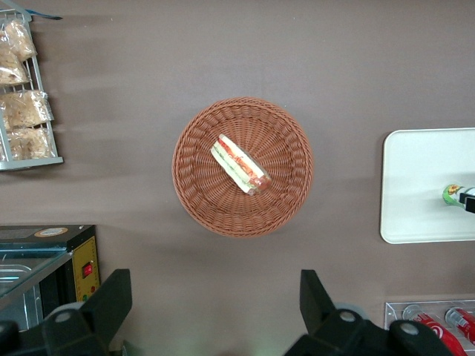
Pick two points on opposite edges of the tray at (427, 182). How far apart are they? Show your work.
Actual size ≈ 25.5 cm
Edges: (427, 129), (427, 242)
Apparent size = 242 − 129 = 113 px
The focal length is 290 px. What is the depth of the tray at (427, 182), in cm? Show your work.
Depth = focal length × actual size ÷ apparent size = 290 × 25.5 ÷ 113 = 65.4 cm
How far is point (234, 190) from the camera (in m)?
0.62
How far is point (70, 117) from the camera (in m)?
0.60
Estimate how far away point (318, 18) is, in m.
0.58
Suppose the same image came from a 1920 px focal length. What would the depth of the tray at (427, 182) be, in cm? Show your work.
Depth = focal length × actual size ÷ apparent size = 1920 × 25.5 ÷ 113 = 433.3 cm
